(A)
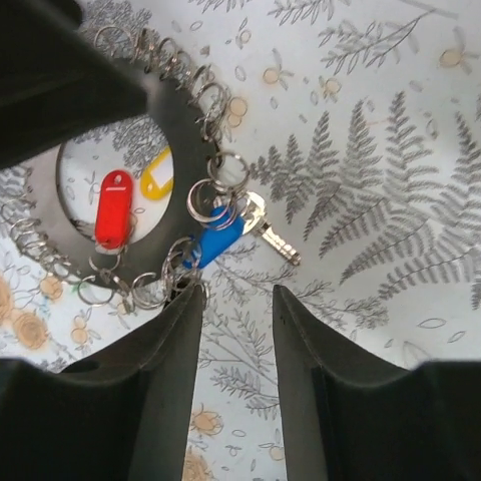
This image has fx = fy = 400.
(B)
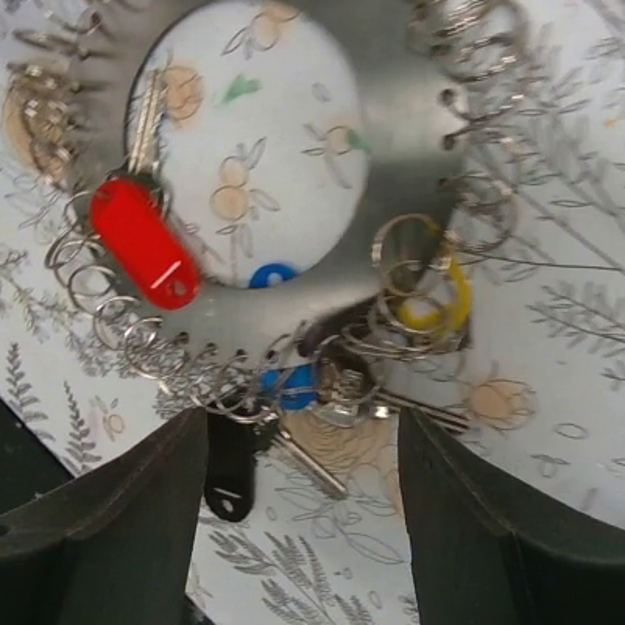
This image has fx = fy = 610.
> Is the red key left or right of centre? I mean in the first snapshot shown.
Left.
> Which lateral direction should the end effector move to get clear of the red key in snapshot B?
Right.
